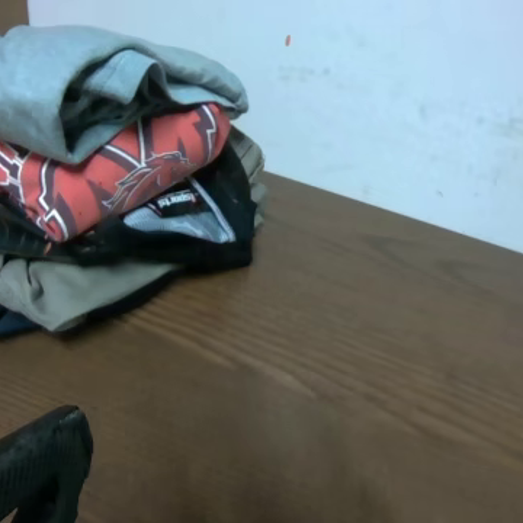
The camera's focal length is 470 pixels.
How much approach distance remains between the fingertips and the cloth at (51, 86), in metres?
0.197 m.

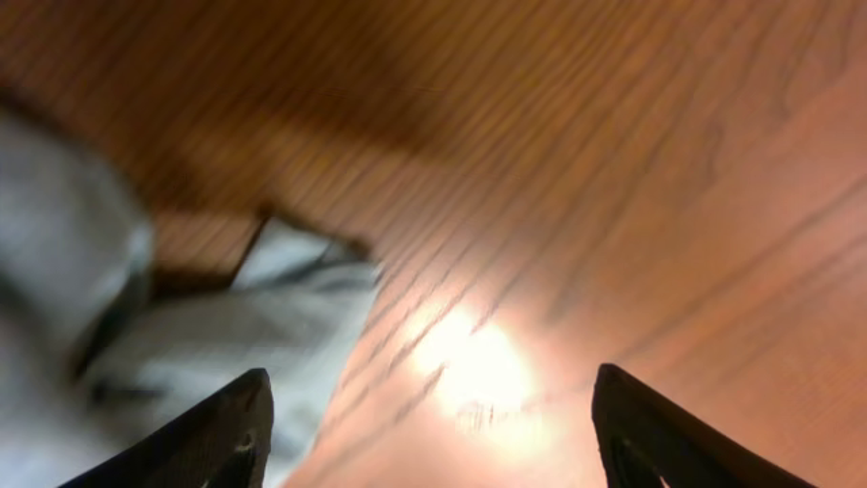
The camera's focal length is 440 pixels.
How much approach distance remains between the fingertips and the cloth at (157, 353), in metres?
0.026 m.

